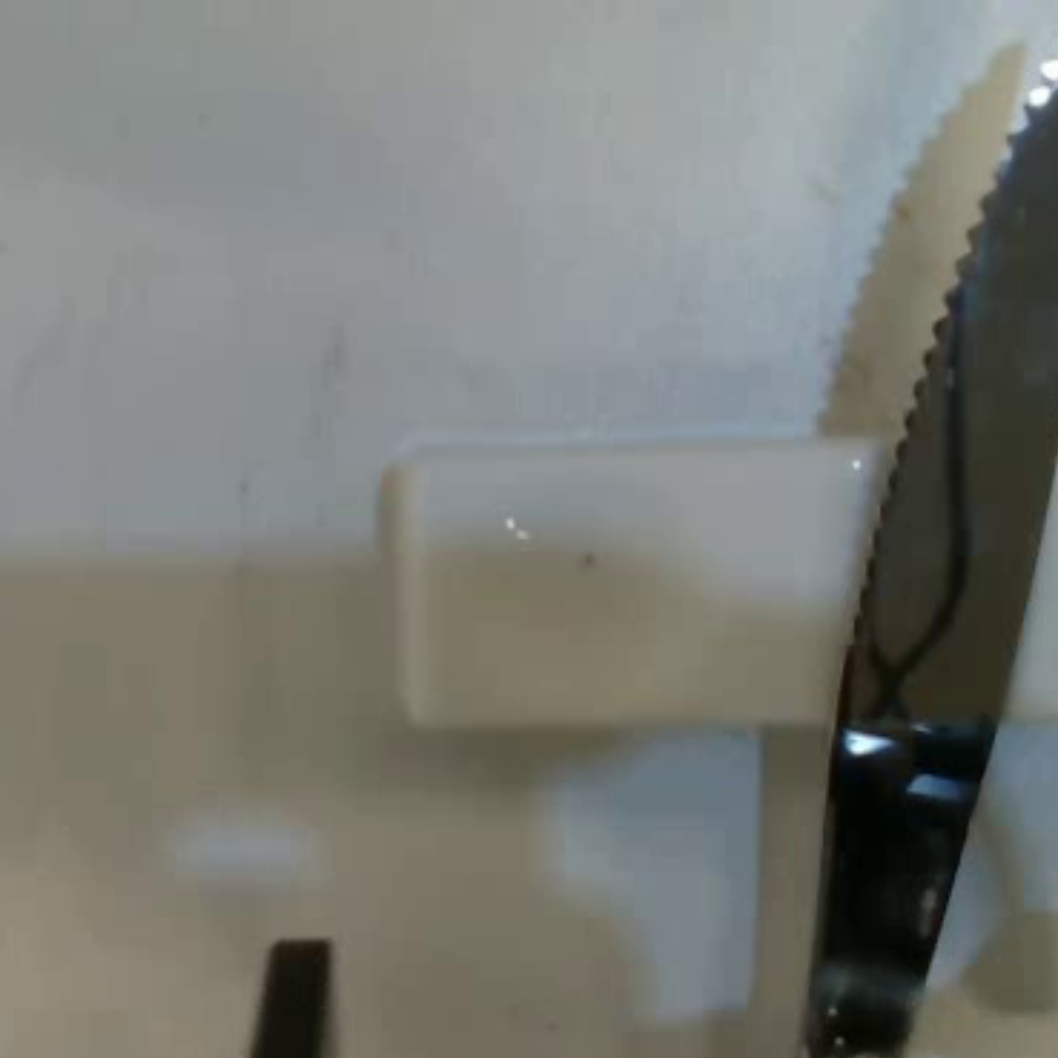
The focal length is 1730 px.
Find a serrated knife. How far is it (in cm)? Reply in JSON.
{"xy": [953, 572], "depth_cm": 18.9}
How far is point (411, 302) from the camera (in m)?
0.208
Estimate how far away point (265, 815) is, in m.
0.217
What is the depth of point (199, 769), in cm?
21.7
